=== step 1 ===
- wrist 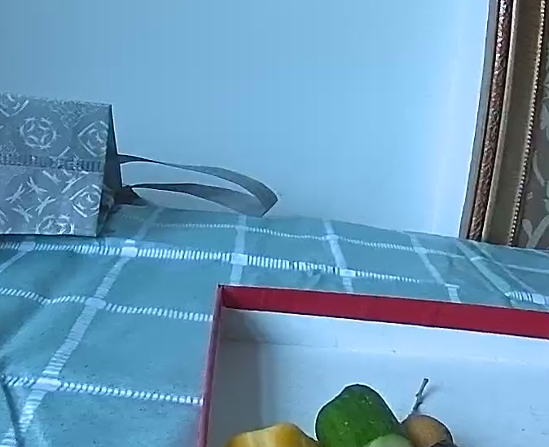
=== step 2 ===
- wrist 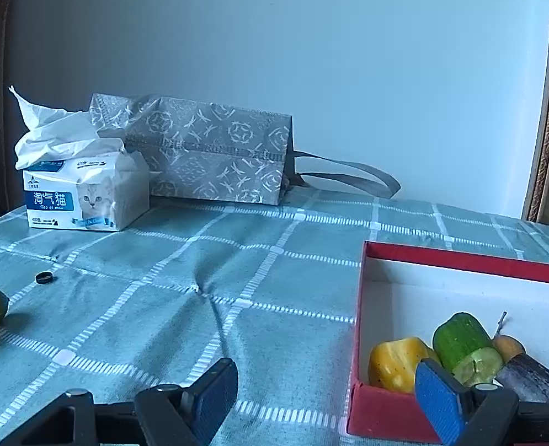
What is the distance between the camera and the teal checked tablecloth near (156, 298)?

30.1 centimetres

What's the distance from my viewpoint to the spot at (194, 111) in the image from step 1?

78.4 centimetres

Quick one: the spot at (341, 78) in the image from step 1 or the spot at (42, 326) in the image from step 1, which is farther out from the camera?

the spot at (341, 78) in the image from step 1

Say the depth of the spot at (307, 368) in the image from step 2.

23.4 centimetres

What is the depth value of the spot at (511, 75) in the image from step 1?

70.8 centimetres

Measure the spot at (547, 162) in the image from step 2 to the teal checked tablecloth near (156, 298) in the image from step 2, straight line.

67.0 centimetres

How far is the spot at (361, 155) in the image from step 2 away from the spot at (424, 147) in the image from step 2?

12.1 centimetres

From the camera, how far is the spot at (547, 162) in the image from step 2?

61.1 centimetres

